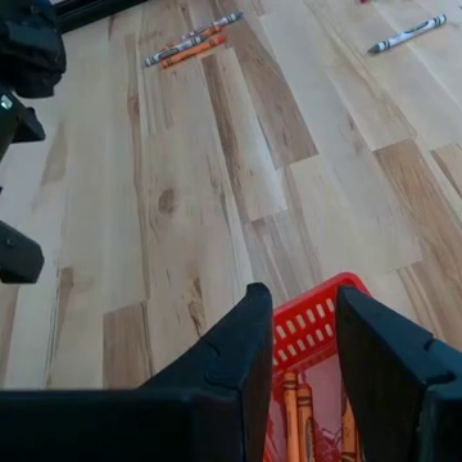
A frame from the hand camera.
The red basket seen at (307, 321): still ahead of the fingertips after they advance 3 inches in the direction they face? yep
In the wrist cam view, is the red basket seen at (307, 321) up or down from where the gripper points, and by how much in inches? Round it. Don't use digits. down three inches
